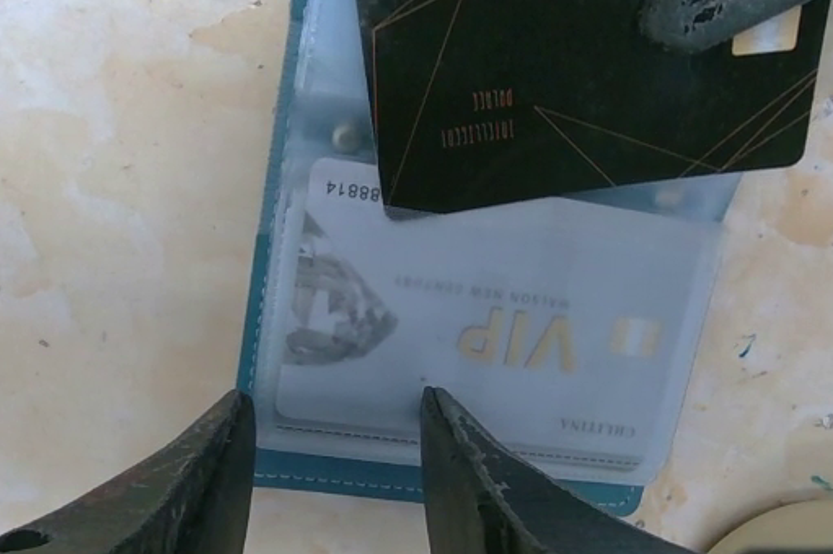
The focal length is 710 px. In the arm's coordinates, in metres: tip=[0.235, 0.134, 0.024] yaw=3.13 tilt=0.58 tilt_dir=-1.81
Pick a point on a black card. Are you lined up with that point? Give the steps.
Black card: at (530, 100)
Going straight down, the gripper lands at: (337, 405)
Offset right in the image ≈ 0.037 m
Offset up in the image ≈ 0.062 m
Image right, in the arm's axes = (cos(yaw), sin(yaw)) = (cos(3.13), sin(3.13)) = (-1.000, 0.012)
Image up, in the arm's axes = (-sin(yaw), cos(yaw)) = (-0.012, -1.000)
Move = offset right * image right + offset up * image up = 0.037 * (-1.000, 0.012) + 0.062 * (-0.012, -1.000) = (-0.038, -0.062) m
Target = tip + move = (0.235, 0.134) + (-0.038, -0.062) = (0.197, 0.072) m
Distance to move = sqrt((-0.038)^2 + (-0.062)^2) = 0.073 m
Lined up (within 0.02 m)? 0.073 >= 0.02, so no
